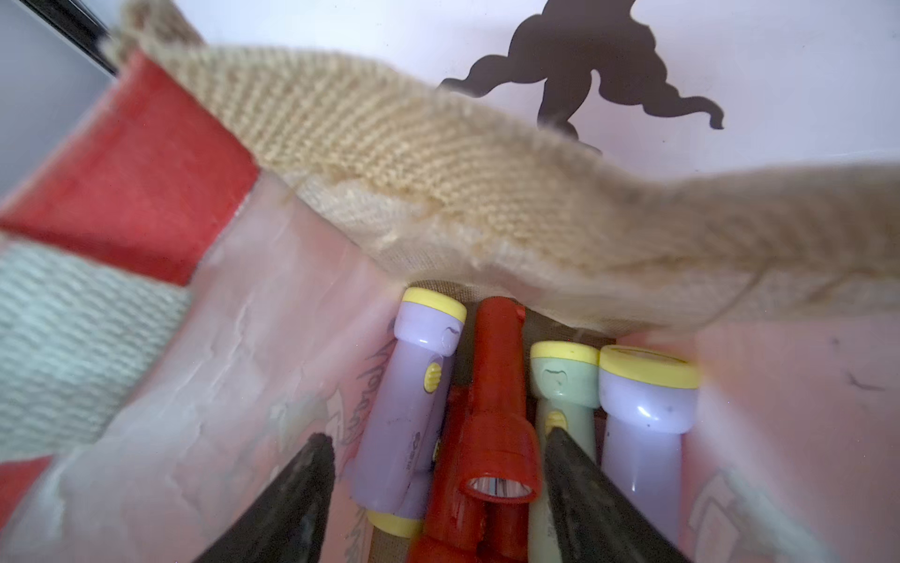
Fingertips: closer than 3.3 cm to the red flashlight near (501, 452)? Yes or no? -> No.
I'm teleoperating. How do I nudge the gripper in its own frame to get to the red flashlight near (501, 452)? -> Right by 3.0 cm, down by 5.4 cm, forward by 3.8 cm.
